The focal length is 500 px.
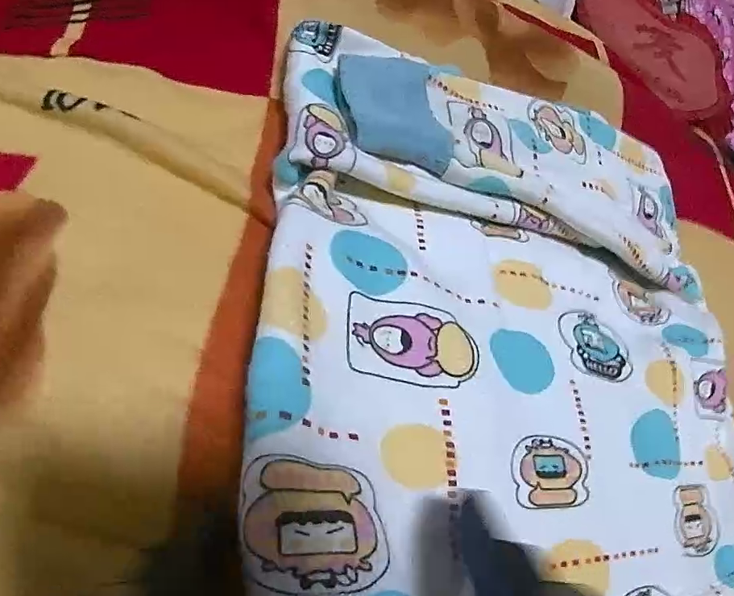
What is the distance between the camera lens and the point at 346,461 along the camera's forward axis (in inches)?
4.80

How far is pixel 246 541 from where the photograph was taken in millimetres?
100

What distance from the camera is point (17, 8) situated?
21.6 centimetres

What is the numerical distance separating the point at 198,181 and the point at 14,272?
0.256ft

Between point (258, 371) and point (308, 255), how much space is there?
0.151ft

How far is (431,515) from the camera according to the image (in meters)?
0.123

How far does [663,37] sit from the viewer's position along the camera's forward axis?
73.5 cm

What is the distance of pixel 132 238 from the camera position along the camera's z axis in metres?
0.155

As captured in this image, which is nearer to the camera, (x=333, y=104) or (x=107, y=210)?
(x=107, y=210)

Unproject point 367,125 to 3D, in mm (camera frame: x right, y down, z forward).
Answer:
(1, -72, 197)

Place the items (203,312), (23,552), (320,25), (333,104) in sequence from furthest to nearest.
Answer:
(320,25), (333,104), (203,312), (23,552)

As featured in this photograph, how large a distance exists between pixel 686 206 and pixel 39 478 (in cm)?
39.9

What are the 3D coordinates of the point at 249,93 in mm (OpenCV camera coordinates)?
(-57, -104, 229)

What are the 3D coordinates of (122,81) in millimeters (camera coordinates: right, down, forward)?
(-115, -109, 203)

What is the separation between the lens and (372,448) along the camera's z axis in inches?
5.06

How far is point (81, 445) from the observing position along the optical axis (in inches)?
4.35

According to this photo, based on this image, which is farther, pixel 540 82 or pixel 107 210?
pixel 540 82

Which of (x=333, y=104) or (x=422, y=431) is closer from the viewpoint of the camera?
(x=422, y=431)

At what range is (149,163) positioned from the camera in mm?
179

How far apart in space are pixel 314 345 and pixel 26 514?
92mm

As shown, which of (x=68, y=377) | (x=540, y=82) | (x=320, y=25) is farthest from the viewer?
(x=540, y=82)

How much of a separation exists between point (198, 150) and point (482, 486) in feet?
0.538

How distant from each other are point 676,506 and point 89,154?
27.6 cm
